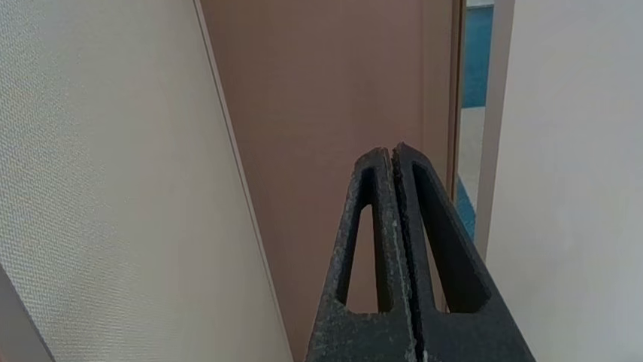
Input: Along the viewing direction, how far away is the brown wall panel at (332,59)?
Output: 26 in.
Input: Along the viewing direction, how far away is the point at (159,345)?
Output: 12 in.
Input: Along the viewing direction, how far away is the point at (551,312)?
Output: 31 in.
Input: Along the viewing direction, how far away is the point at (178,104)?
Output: 16 in.
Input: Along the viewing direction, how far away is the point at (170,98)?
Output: 15 in.
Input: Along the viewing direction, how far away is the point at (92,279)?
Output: 10 in.
